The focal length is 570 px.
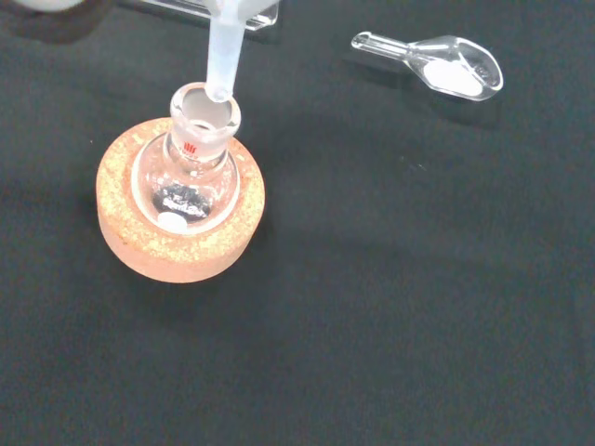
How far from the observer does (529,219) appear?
364 mm

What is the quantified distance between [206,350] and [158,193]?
0.08 meters

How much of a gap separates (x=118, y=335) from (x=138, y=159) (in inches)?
3.22

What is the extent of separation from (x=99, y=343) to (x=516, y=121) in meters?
0.30

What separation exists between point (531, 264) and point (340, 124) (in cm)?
14.5

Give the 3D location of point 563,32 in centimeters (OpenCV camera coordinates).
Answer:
(20.9, -15.3, 45.4)

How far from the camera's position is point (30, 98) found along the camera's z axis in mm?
297

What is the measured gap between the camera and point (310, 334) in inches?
11.41

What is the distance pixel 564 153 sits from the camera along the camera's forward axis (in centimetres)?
39.8

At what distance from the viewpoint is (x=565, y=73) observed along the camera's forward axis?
43.4 cm

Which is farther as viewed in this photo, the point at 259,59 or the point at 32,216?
the point at 259,59

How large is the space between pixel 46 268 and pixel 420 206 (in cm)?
20.8

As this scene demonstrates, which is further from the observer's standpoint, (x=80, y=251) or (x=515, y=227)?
(x=515, y=227)

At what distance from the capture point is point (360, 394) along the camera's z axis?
28.5 cm

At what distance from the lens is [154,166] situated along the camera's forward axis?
25.4cm

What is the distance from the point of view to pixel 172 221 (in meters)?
0.26

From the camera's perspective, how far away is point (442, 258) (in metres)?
0.33

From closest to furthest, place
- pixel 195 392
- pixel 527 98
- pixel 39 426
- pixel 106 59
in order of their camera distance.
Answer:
pixel 39 426, pixel 195 392, pixel 106 59, pixel 527 98

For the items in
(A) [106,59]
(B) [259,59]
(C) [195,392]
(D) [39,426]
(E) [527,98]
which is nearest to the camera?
(D) [39,426]

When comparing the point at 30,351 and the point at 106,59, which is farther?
the point at 106,59

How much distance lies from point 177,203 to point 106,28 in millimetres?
138

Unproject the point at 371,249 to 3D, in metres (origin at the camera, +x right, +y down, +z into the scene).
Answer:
(0.040, 0.015, 0.321)

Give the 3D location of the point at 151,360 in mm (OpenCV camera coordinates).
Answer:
(-68, 63, 262)
